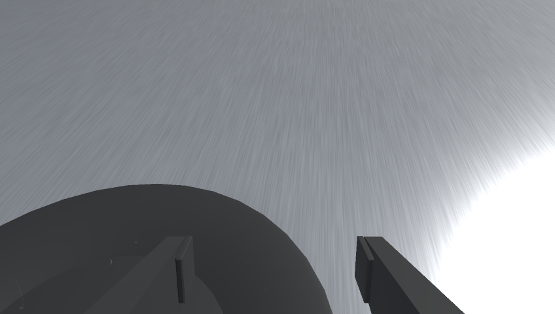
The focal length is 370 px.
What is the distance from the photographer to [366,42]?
41.7cm

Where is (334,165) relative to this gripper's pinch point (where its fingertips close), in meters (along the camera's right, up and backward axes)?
(0.039, 0.032, -0.112)

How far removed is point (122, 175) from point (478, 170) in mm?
237

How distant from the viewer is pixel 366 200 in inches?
8.86

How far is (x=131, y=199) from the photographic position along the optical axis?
0.22 m

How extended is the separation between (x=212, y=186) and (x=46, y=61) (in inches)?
11.94

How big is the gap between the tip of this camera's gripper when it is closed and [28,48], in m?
0.46

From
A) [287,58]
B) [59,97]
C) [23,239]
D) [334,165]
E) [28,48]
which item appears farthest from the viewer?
[28,48]

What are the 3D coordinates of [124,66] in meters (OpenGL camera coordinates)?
(-0.163, 0.096, -0.395)

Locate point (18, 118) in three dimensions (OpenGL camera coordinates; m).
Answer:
(-0.223, 0.034, -0.319)

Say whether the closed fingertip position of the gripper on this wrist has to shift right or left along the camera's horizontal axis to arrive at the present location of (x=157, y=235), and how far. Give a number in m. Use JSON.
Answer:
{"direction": "left", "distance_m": 0.064}

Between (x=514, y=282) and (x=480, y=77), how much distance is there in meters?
0.22

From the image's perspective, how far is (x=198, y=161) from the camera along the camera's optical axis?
0.26 m

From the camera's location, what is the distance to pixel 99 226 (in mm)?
204

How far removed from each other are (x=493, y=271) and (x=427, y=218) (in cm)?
4.2

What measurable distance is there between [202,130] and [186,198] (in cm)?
9.1

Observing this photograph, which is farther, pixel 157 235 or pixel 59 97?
pixel 59 97

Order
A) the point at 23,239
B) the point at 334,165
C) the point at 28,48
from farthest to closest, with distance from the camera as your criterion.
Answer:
the point at 28,48, the point at 334,165, the point at 23,239

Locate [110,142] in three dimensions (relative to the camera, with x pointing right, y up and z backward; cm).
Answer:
(-12.8, 1.1, -28.4)

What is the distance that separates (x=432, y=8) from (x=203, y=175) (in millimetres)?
421

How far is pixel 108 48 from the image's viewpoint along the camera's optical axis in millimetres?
438

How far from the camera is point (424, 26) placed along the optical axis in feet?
1.48

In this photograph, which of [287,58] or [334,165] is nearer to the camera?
[334,165]

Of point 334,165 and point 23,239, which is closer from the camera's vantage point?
point 23,239

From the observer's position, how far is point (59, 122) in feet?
1.02

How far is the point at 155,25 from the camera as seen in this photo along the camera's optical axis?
493 millimetres
